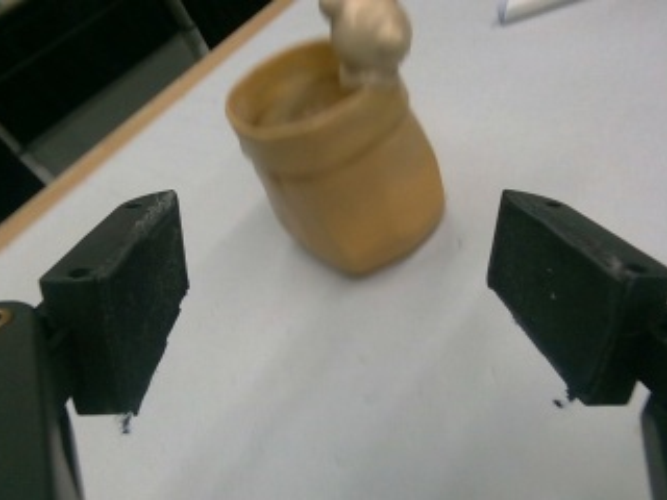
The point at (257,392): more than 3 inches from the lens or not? yes
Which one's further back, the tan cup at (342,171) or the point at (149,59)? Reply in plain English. Depth comparison of the tan cup at (342,171) and the point at (149,59): the farther is the point at (149,59).
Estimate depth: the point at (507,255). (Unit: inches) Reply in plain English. The point at (507,255) appears at a camera distance of 4.1 inches.
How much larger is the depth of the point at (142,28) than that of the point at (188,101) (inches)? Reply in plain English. The offset in depth of the point at (142,28) relative to the point at (188,101) is 46.4 inches.
